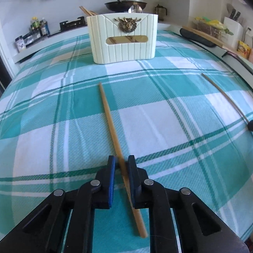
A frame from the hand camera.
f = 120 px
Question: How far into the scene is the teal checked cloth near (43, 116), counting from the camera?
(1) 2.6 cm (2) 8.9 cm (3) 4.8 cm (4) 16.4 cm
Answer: 4

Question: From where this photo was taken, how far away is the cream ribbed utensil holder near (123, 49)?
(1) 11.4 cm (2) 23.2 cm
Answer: 2

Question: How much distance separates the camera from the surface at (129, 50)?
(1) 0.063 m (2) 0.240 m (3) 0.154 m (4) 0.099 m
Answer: 2

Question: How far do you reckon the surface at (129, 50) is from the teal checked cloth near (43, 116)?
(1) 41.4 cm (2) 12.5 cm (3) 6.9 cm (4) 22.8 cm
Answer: 4

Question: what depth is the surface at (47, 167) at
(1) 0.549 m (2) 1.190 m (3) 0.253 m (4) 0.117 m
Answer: 4

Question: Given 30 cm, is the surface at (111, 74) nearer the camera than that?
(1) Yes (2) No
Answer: 1

